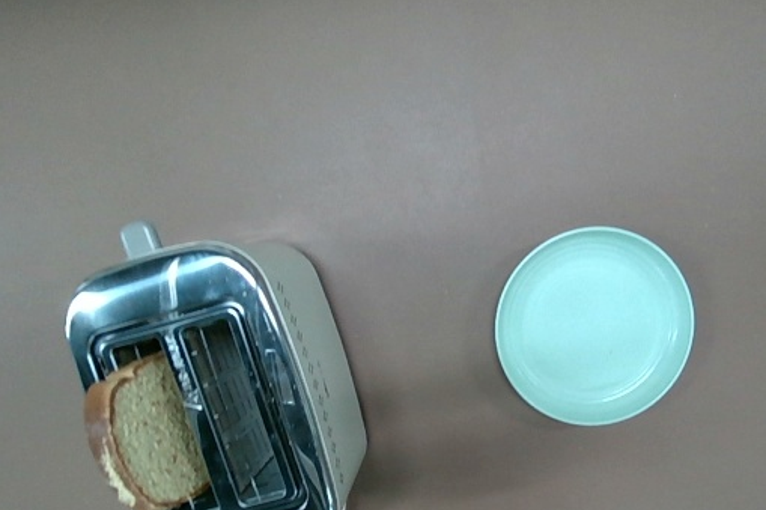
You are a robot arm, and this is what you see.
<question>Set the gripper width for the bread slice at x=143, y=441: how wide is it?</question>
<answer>My estimate is 7.3 centimetres.</answer>
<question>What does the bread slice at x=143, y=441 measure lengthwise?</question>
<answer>I'd guess 10.2 centimetres.</answer>
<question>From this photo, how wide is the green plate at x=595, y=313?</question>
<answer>19.7 centimetres wide.</answer>
